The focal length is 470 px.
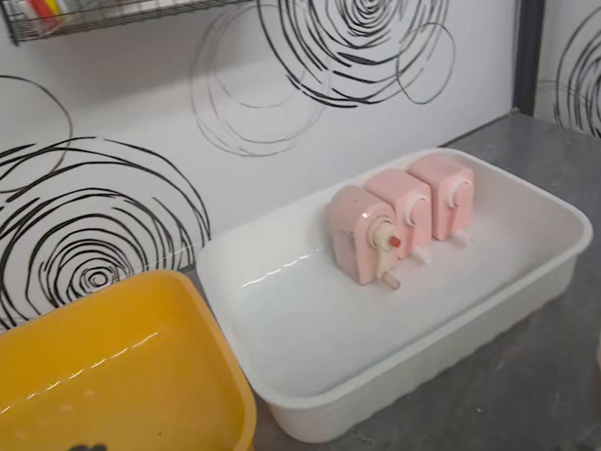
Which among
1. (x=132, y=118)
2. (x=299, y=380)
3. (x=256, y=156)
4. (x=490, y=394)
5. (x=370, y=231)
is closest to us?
(x=490, y=394)

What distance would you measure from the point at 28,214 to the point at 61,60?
165 millimetres

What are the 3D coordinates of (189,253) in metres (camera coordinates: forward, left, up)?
(0.654, 0.149, -0.034)

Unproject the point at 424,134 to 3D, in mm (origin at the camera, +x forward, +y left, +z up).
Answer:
(778, -211, 146)

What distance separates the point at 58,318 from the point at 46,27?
261 mm

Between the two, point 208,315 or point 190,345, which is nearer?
point 208,315

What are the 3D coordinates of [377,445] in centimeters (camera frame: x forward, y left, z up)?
(38.4, -6.3, -16.3)

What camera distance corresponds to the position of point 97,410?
1.495ft

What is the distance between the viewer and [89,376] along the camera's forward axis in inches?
19.19

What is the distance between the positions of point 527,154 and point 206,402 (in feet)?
1.821

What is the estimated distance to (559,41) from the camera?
76.1cm

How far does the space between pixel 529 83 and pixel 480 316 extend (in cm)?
60.6

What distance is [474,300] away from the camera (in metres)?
0.483

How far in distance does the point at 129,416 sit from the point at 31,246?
0.235 metres

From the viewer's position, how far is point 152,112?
566 mm

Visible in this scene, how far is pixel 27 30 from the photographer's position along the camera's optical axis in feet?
1.045

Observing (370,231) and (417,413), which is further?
(370,231)

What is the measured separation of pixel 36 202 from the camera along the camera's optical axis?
0.544m

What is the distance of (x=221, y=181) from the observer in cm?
63.9

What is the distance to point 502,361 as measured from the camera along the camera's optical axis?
1.393ft

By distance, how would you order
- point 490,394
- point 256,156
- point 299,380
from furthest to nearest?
point 256,156, point 299,380, point 490,394

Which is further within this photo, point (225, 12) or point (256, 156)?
point (256, 156)

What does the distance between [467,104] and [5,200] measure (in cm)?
69.1
